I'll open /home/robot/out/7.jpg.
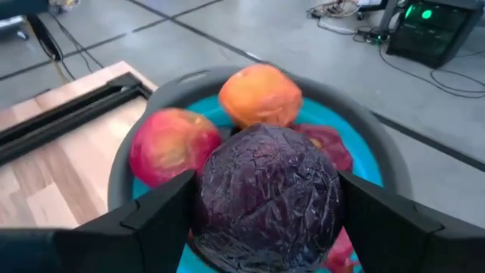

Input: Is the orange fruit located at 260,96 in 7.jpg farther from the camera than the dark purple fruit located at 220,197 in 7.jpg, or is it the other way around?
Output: The orange fruit is the more distant one.
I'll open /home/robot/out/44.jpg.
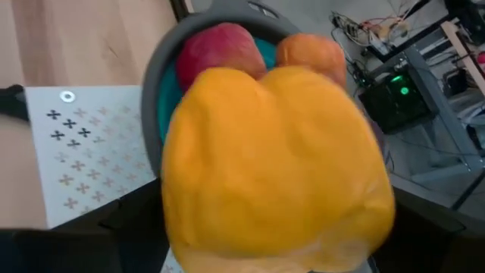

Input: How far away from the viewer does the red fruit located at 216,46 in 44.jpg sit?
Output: Depth: 5.6 in.
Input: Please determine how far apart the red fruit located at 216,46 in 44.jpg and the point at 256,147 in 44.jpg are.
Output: Estimated: 3.7 in.
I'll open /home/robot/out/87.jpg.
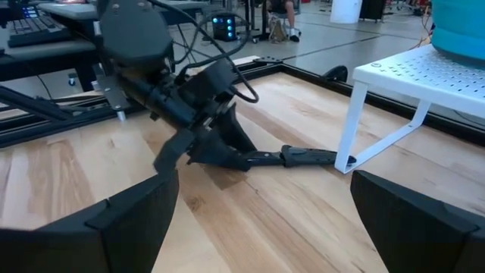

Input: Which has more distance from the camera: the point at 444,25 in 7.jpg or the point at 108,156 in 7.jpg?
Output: The point at 444,25 in 7.jpg is deeper.
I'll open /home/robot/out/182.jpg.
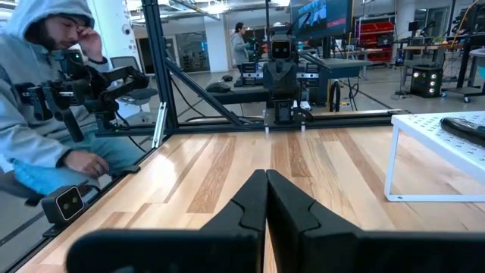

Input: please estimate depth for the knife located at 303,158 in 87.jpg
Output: Close to 13.0 in.
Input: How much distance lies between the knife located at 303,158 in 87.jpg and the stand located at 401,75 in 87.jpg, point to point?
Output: Straight line: 5.8 in.
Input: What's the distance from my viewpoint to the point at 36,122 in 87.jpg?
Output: It's about 16.7 in away.
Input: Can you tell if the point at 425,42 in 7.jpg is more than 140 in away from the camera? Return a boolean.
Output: false
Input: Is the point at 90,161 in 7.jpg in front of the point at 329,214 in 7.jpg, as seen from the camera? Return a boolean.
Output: false
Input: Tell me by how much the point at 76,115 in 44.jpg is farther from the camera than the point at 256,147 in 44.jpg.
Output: The point at 76,115 in 44.jpg is farther by 4.4 in.
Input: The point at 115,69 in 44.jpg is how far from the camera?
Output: 14.0 in or so.
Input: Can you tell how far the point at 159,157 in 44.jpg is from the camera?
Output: Roughly 4.7 in from the viewpoint.
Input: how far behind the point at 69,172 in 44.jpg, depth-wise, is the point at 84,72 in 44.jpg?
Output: Something like 6.5 in.
